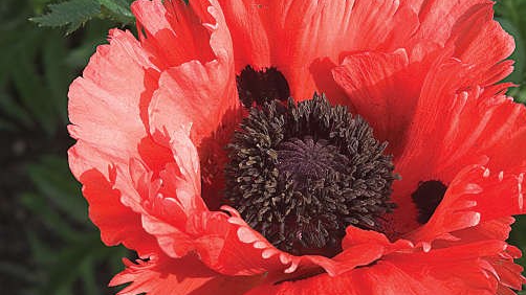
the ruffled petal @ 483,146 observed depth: 0.27 m
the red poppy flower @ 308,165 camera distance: 0.29 m
